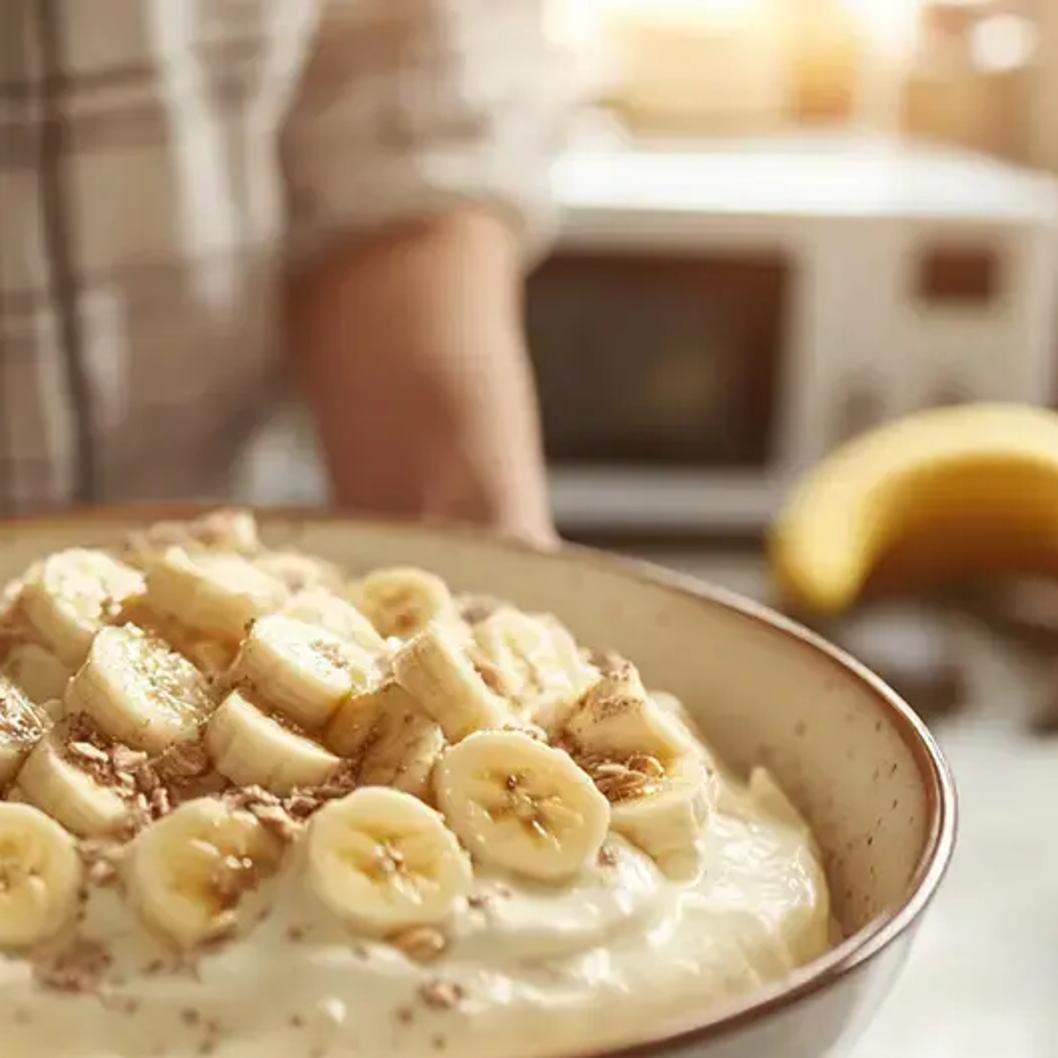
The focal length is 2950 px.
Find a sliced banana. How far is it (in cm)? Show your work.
Position in the image: (522, 805)
Endpoints: (442, 757), (599, 847)
Span in pixels = sqrt((599 - 442)^2 + (847 - 757)^2) = 181 px
True span: about 3.5 cm
Depth = focal length * true span / span in pixels = 2950 * 3.5 / 181 = 57.0 cm
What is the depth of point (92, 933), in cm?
56.5
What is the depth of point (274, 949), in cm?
55.9
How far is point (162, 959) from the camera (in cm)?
55.8
